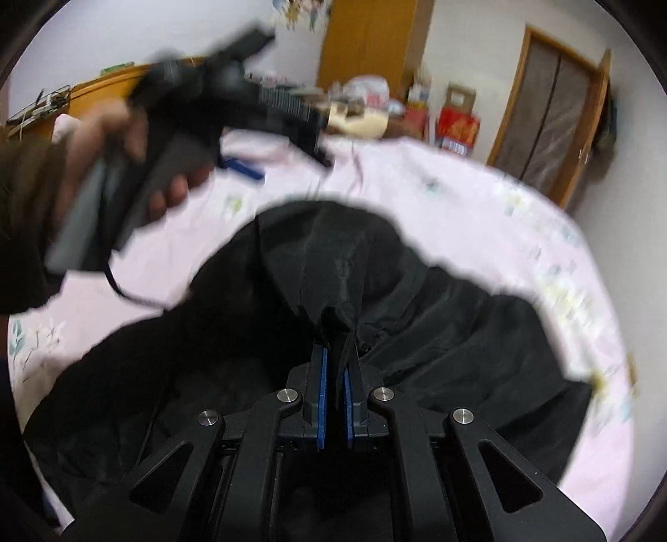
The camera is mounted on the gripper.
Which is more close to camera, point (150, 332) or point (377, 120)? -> point (150, 332)
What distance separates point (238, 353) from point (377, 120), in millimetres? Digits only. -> 936
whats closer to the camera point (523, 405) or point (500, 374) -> point (523, 405)
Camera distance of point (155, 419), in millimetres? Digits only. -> 147
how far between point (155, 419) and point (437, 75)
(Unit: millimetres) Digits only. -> 2791
